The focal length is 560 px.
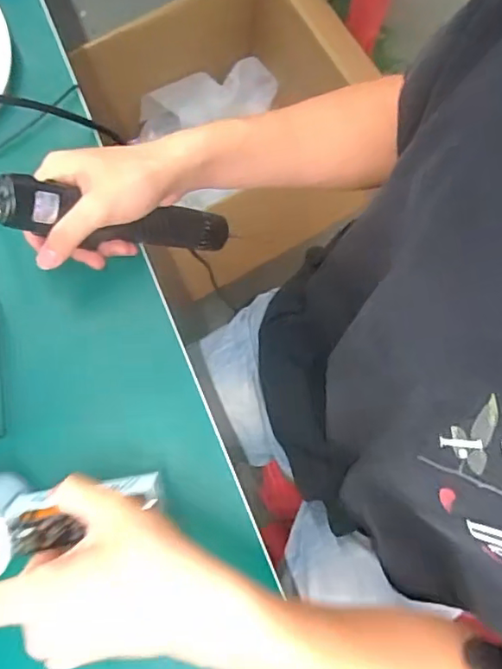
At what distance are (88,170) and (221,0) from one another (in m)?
0.827

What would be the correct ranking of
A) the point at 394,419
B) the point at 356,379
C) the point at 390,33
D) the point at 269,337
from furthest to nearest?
1. the point at 390,33
2. the point at 269,337
3. the point at 356,379
4. the point at 394,419

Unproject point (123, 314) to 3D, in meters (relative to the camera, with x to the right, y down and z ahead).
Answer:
(-0.106, -0.017, 0.451)

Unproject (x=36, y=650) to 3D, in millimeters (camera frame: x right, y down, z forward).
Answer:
(-113, 166, 289)

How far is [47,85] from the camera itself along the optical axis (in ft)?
1.632

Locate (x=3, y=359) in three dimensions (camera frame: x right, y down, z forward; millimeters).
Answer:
(-198, 19, 431)

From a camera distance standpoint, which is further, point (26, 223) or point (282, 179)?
point (282, 179)

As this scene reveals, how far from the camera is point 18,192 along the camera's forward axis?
0.373 m

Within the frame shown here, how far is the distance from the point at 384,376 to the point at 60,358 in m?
0.250

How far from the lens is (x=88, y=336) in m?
0.447

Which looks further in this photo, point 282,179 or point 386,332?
point 282,179

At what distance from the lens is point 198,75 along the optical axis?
46.20 inches

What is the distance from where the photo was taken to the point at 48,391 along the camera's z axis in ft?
1.449

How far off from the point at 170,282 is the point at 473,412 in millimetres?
741

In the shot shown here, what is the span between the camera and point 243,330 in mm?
633

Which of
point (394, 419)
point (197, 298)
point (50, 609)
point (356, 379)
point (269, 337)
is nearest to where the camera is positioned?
point (50, 609)

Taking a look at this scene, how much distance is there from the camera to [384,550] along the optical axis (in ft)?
1.476

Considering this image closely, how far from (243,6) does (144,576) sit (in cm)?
108.2

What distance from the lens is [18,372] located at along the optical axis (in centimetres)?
43.4

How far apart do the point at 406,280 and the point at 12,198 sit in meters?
0.266

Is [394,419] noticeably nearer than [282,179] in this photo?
Yes

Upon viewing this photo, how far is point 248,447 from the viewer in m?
0.659

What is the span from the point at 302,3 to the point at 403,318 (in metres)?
1.015
